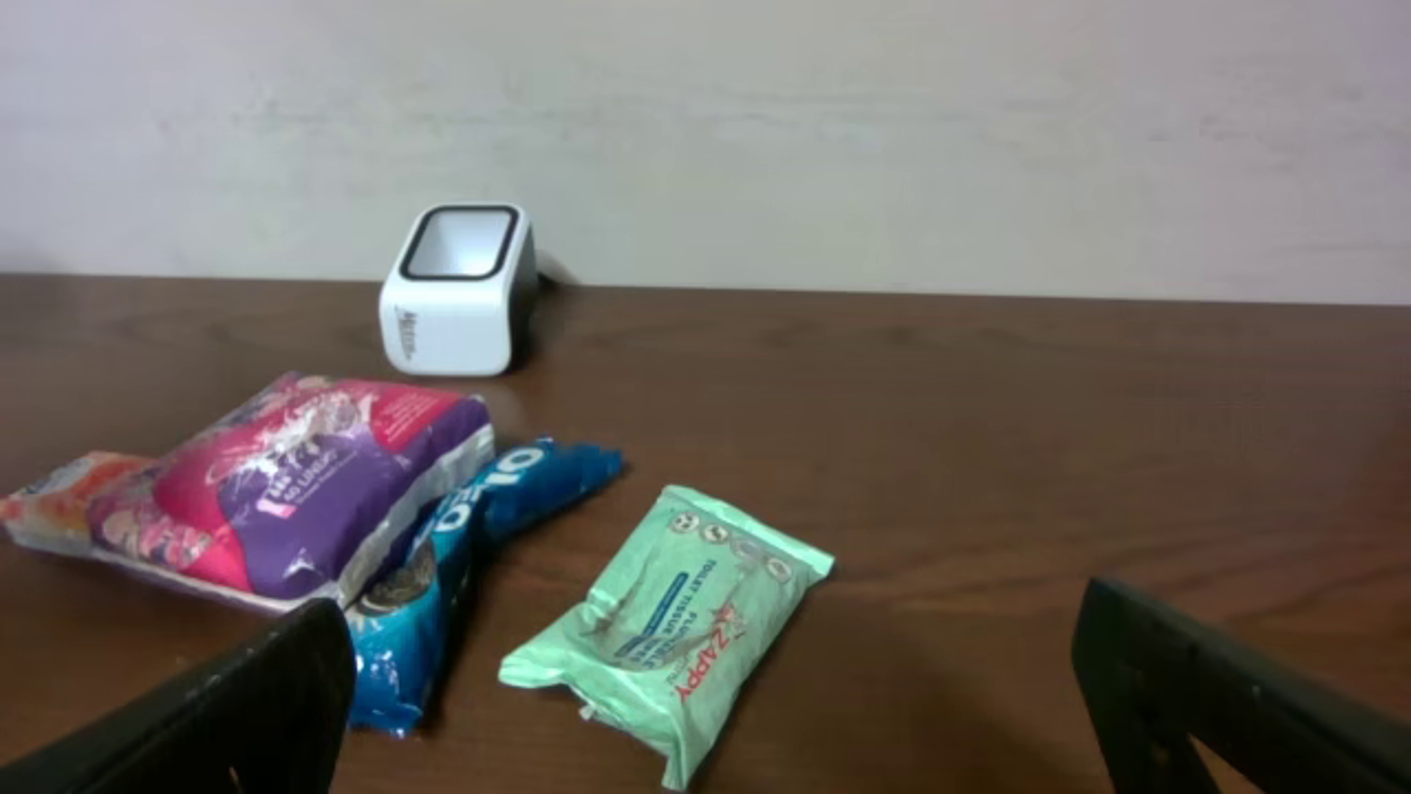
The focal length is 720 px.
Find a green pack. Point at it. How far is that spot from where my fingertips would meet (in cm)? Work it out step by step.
Where the fingertips would meet: at (697, 656), depth ≈ 9.5 cm
Green pack: at (653, 649), depth ≈ 25.7 cm
Ahead = object depth - fingertip depth = 25.7 - 9.5 = 16.2 cm
Right of the fingertips ≈ -1.6 cm
Down from the fingertips ≈ 5.7 cm
Total distance = sqrt(ahead^2 + right^2 + down^2) = sqrt(16.2^2 + (-1.6)^2 + 5.7^2) = 17.2 cm
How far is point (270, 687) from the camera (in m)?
0.08
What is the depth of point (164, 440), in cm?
43.3
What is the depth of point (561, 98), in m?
0.55
